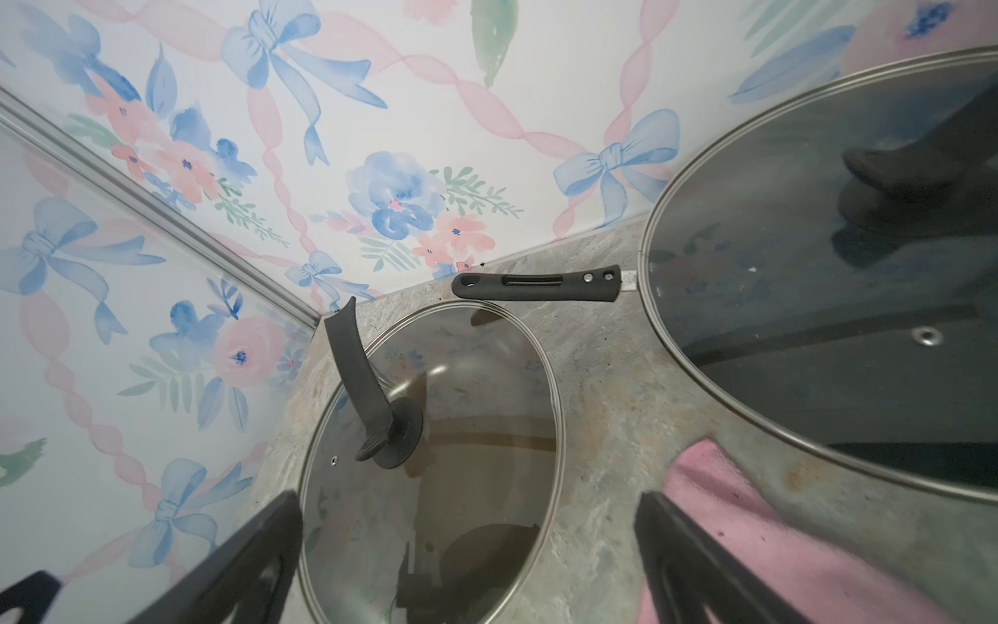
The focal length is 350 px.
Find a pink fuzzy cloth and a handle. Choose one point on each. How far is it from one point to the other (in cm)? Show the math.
Pink fuzzy cloth: at (826, 581), depth: about 22.6 cm
Handle: at (594, 284), depth: about 34.8 cm
Difference across the image: about 21.8 cm
Depth difference = 34.8 - 22.6 = 12.2 cm
Distance = sqrt(difference across the image^2 + depth difference^2) = sqrt(21.8^2 + 12.2^2) = 25.0 cm
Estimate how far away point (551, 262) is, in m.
0.525
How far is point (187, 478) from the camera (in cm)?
58.9
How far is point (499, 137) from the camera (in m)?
0.443
